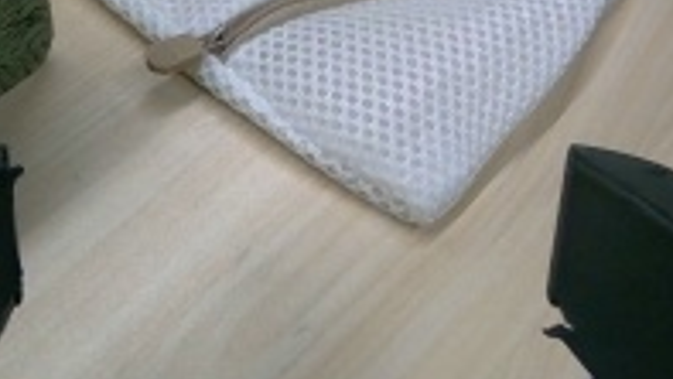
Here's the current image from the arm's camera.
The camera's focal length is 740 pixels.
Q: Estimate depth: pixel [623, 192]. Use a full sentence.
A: From where the picture was taken, pixel [623, 192] is about 8.8 cm away.
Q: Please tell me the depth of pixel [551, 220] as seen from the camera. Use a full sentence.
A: Pixel [551, 220] sits 21.4 cm from the camera.
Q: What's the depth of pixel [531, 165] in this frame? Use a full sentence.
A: The range from the camera to pixel [531, 165] is 22.3 cm.
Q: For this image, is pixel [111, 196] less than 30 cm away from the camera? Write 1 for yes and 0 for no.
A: 1
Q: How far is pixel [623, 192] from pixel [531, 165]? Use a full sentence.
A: The distance of pixel [623, 192] from pixel [531, 165] is about 13.7 cm.
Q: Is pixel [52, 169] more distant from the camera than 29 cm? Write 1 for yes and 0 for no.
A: 0
